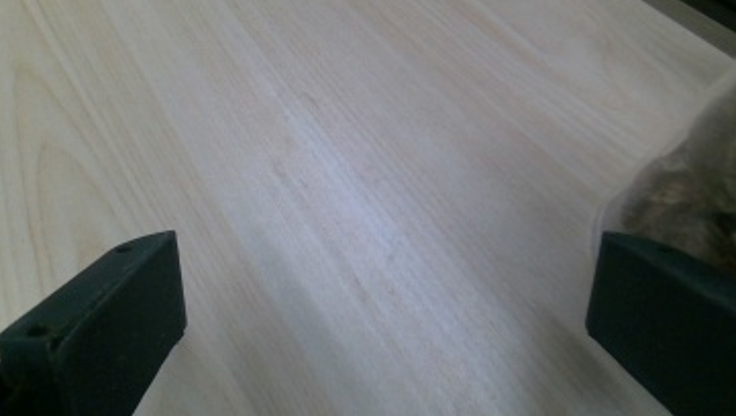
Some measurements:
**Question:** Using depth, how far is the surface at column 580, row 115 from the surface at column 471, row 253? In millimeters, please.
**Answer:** It comes to 63 millimeters.

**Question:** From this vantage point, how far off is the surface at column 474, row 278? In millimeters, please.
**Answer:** I'd estimate 118 millimeters.

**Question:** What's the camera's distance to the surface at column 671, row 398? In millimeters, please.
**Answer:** Roughly 75 millimeters from the viewpoint.

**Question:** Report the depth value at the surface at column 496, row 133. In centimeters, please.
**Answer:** Approximately 14.2 centimeters.

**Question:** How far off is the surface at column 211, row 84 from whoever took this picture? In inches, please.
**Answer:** Somewhere near 5.9 inches.

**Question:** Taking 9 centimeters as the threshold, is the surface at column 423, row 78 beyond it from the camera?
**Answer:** yes

